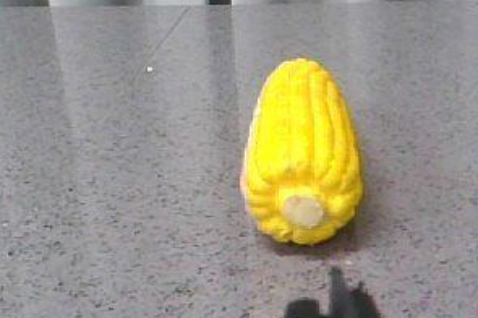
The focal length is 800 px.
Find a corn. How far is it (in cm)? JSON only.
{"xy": [300, 172], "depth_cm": 31.5}
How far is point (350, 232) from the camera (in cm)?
34.7
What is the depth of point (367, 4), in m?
0.748
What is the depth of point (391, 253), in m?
0.329
